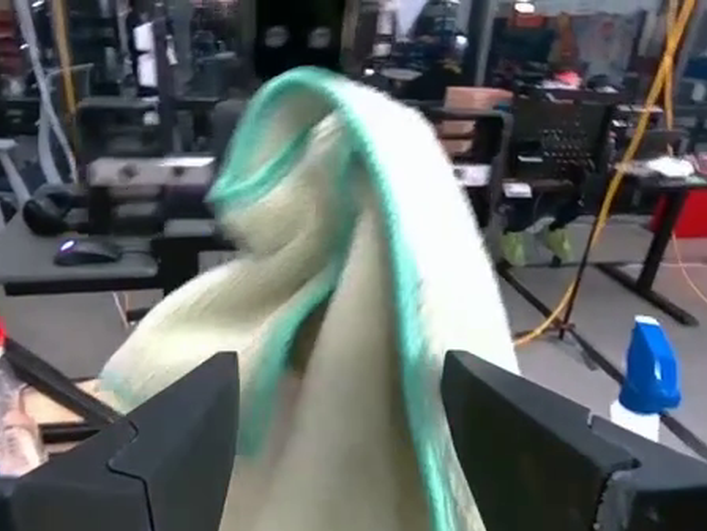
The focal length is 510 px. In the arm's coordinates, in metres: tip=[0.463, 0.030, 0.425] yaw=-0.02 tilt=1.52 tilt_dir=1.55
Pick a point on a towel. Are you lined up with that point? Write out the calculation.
Towel: at (336, 316)
Where the gripper would land, going straight down: (338, 500)
Error right in the image ≈ -0.001 m
Error up in the image ≈ 0.021 m
Image right, in the arm's axes = (cos(yaw), sin(yaw)) = (cos(-0.02), sin(-0.02)) = (1.000, -0.020)
Image up, in the arm's axes = (-sin(yaw), cos(yaw)) = (0.020, 1.000)
Move = error right * image right + error up * image up = -0.001 * (1.000, -0.020) + 0.021 * (0.020, 1.000) = (-0.001, 0.021) m
Target = tip + move = (0.463, 0.030) + (-0.001, 0.021) = (0.462, 0.051) m
Length of the move = sqrt((-0.001)^2 + 0.021^2) = 0.021 m
Lined up (within 0.02 m)? 0.021 >= 0.02, so no
